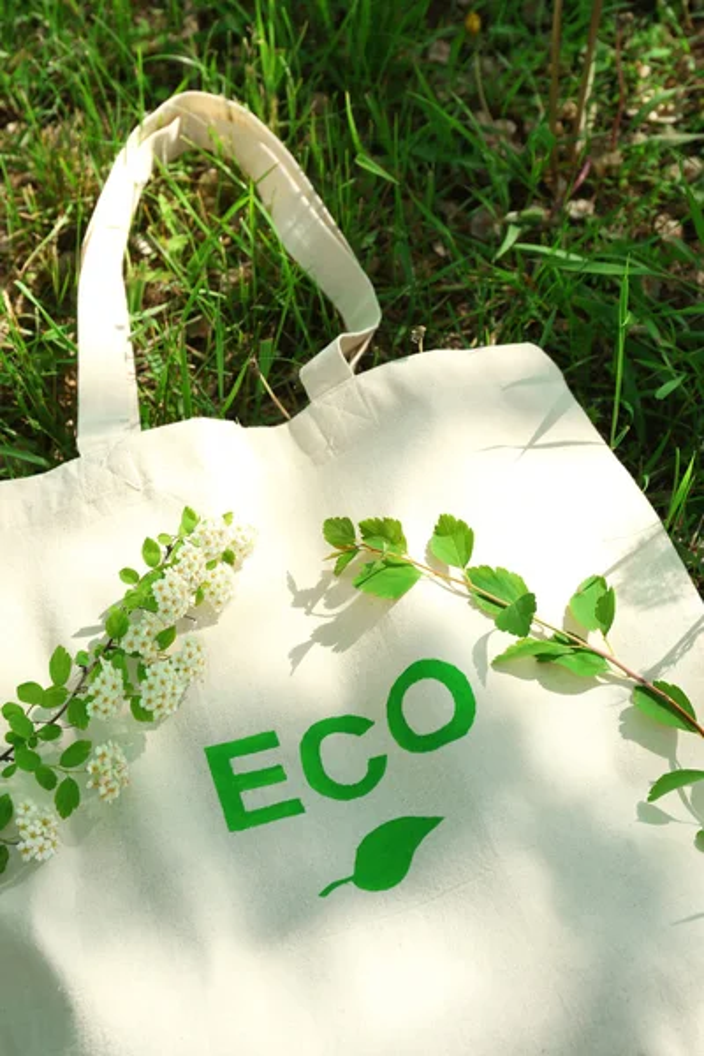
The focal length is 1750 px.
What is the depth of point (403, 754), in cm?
91.5
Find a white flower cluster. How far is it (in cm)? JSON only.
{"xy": [108, 771], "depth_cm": 90.7}
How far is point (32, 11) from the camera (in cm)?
128.0
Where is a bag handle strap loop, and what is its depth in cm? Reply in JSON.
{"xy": [113, 236], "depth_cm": 109.9}
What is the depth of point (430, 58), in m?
1.280
